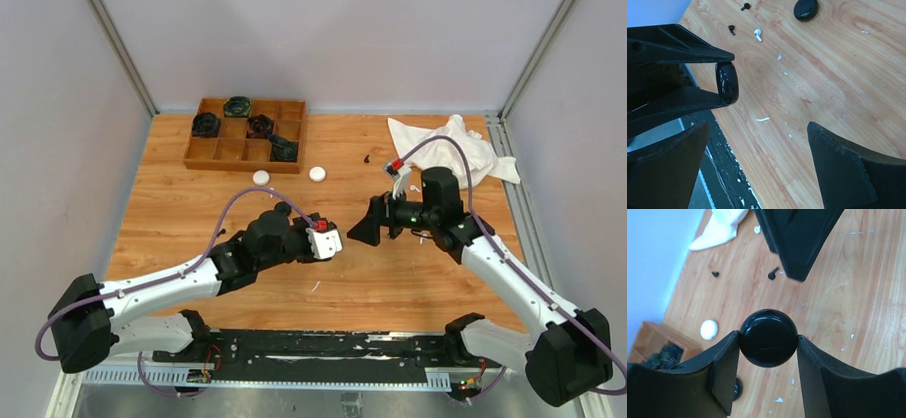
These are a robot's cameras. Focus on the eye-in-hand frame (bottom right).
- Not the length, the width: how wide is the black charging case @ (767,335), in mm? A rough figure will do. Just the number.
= 47
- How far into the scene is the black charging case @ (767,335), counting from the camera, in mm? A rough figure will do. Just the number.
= 132
